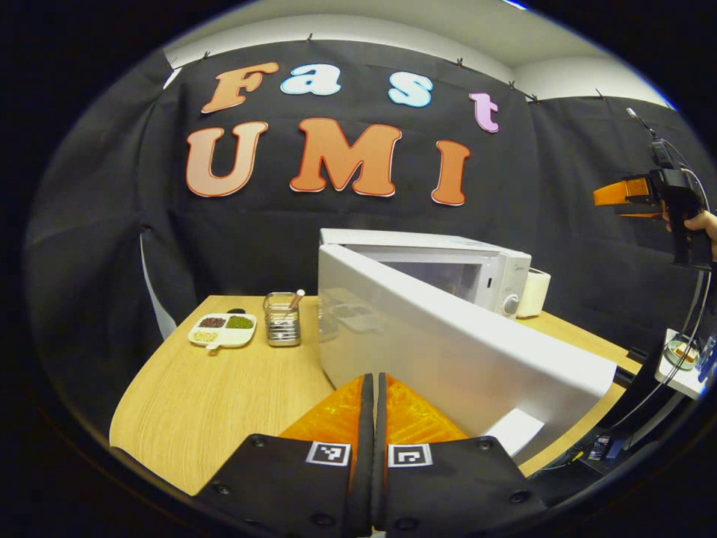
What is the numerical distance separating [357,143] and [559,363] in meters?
0.854

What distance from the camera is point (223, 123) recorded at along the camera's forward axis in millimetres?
621

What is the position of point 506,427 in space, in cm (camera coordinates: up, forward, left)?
(-8.4, 7.2, -6.7)

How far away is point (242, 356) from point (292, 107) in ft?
2.884

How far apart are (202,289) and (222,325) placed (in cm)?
48.4

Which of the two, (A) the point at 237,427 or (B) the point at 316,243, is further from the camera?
(B) the point at 316,243

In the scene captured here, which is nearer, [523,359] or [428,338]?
[523,359]

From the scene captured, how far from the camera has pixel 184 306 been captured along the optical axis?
844 mm

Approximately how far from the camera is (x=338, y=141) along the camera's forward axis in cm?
71.0

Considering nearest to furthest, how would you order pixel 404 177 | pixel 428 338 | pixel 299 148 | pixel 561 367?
pixel 561 367
pixel 428 338
pixel 299 148
pixel 404 177

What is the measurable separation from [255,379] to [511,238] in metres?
1.165

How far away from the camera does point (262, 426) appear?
0.247 meters

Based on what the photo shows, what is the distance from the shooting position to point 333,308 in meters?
0.299

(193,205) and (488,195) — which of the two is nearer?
(193,205)

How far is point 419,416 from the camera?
3.55 inches

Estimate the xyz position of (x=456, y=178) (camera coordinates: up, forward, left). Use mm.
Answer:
(417, 846, -389)

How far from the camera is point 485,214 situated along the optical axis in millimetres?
917

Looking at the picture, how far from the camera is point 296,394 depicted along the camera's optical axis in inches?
13.00

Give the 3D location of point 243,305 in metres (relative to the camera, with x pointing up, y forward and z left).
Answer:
(-0.122, 0.664, 0.352)

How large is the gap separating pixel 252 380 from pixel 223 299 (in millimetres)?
451

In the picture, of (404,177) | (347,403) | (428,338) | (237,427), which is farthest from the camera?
(404,177)

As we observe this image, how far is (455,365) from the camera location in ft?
0.397

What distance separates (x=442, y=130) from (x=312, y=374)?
1.028m
